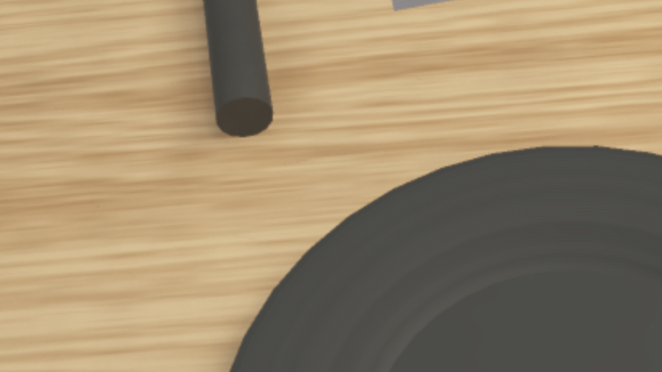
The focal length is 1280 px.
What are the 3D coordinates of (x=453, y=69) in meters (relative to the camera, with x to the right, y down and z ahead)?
(0.056, -0.053, 0.579)

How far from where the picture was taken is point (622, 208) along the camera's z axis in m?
0.50

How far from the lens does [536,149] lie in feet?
1.70

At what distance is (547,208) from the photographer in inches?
19.93

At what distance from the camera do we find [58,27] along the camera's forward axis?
64.0 cm

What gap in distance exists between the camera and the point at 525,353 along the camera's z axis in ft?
1.56

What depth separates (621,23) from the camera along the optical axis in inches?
22.87

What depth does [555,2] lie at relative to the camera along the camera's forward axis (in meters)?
0.60

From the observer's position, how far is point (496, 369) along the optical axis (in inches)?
18.63

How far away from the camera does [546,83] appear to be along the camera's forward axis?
564 mm

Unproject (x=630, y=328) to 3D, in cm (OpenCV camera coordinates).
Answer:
(11.2, 5.3, 47.4)
